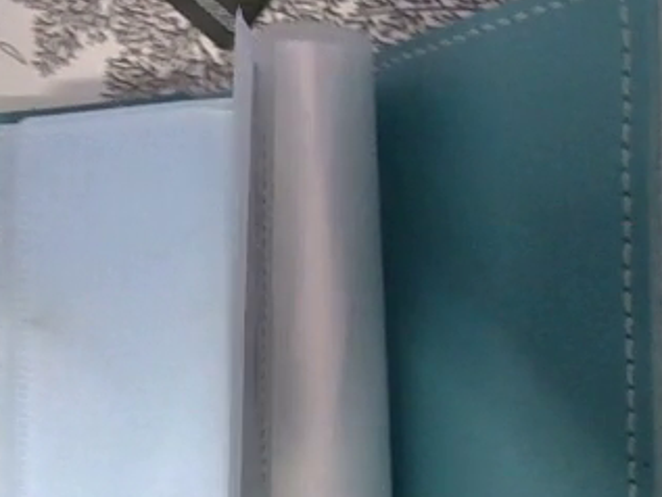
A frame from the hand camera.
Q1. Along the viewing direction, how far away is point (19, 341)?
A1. Roughly 190 mm from the viewpoint.

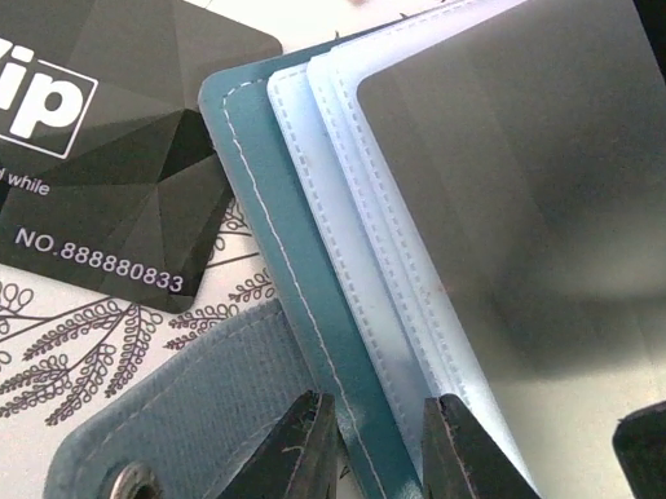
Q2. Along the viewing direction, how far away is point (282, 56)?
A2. Roughly 100 mm from the viewpoint.

